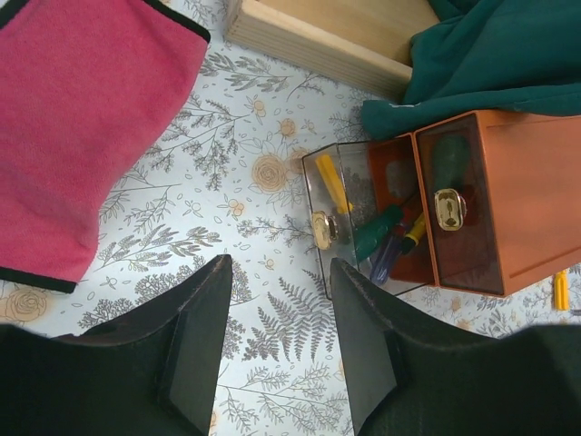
closer to the fingers: the pink cloth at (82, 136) or the orange box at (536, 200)
pink cloth
How close are the fingertips to the yellow screwdriver, distance-wise (m)?
0.237
